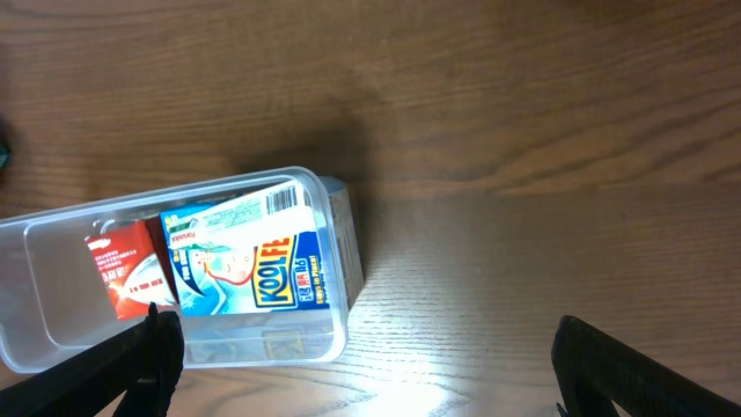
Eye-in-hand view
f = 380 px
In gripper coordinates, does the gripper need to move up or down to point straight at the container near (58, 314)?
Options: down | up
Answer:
down
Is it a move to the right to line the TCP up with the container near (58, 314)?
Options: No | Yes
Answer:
No
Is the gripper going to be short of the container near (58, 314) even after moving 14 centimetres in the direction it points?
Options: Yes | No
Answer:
Yes
